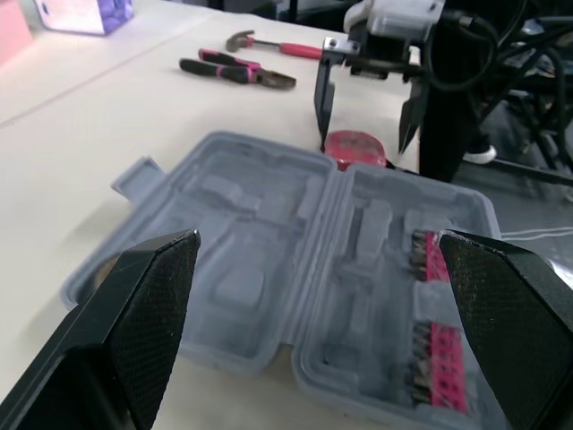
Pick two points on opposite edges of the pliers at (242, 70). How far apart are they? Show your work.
True span ≈ 15.5 cm
Edges: (183, 58), (296, 81)
Span in pixels = √((296 − 183)² + (81 − 58)²) = 115 px
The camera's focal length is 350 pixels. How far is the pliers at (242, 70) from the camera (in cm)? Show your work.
Distance = focal length × true span / span in pixels = 350 × 15.5 / 115 = 47.2 cm
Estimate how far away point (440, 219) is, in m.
0.28
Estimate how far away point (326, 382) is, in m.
0.17
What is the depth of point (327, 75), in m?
0.33
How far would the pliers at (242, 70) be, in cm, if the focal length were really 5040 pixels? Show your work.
Distance = focal length × true span / span in pixels = 5040 × 15.5 / 115 = 679.3 cm
